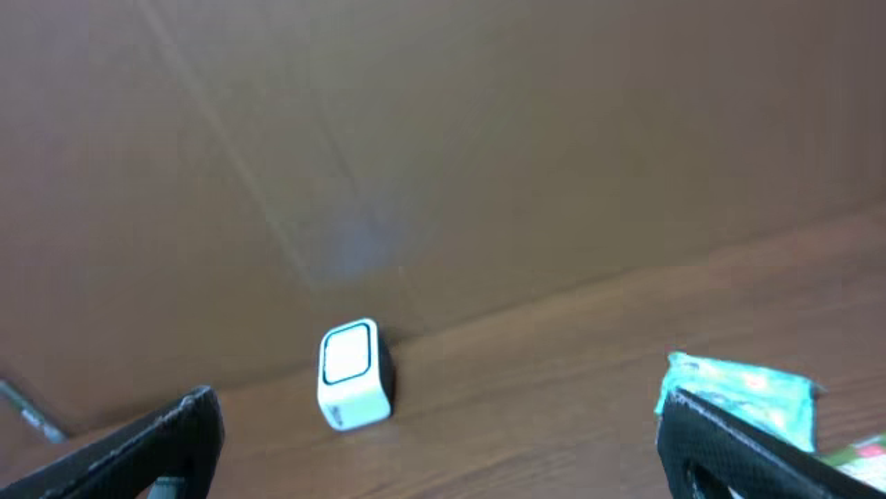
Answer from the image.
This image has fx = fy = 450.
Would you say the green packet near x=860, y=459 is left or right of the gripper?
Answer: Right
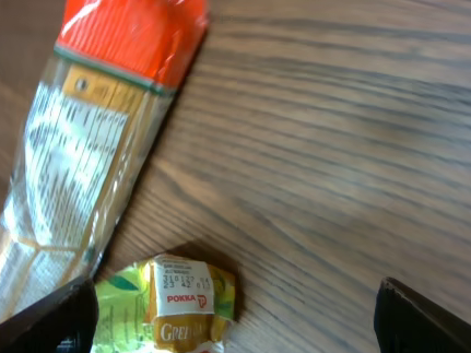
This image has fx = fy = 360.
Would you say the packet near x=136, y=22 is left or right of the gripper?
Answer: Left
